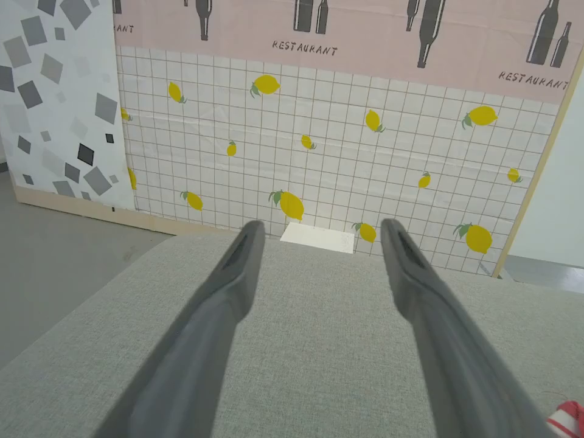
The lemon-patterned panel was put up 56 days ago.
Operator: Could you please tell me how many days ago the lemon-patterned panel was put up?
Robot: 56 days ago
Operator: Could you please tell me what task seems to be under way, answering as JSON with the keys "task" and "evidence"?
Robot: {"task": "unclear", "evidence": "The gripper is open over a mostly empty grey surface, with only part of a red and white item at the lower right edge."}
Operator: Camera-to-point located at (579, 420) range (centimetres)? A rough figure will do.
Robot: approximately 20 centimetres
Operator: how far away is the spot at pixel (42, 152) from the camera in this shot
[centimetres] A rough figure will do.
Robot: approximately 113 centimetres
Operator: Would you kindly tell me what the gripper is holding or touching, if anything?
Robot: The gripper does not appear to be holding or touching anything.
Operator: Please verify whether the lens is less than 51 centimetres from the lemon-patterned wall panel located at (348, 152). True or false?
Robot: false
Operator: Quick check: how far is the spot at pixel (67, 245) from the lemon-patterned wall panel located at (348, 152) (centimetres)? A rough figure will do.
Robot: approximately 102 centimetres
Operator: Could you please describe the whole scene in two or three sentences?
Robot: A grey, textured surface stretches out beneath two blurry grey gripper fingers. Behind it stands a panel with yellow lemons on a black grid, topped by a pink band with dark bottles and the word RESTAURANT, and to the left is a white panel with grey squares. A small part of a red and white item shows at the lower right corner.
